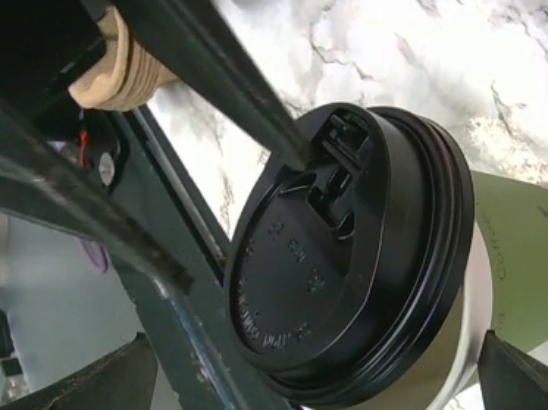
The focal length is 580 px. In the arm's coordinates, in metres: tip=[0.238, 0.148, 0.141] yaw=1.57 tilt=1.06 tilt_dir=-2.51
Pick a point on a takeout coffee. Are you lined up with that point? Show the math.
Takeout coffee: pixel (365, 262)
Where the gripper would land if lowered vertically: (315, 355)
Gap right in the image: about 0.020 m
Gap up in the image: about 0.025 m
Image right, in the arm's axes = (cos(yaw), sin(yaw)) = (cos(1.57), sin(1.57)) = (0.001, 1.000)
Image up, in the arm's axes = (-sin(yaw), cos(yaw)) = (-1.000, 0.001)
Move = gap right * image right + gap up * image up = 0.020 * (0.001, 1.000) + 0.025 * (-1.000, 0.001) = (-0.025, 0.020) m
Goal = tip + move = (0.238, 0.148) + (-0.025, 0.020) = (0.213, 0.168) m
Distance to move = sqrt((-0.025)^2 + 0.020^2) = 0.032 m
Lined up (within 0.02 m)? 0.032 >= 0.02, so no
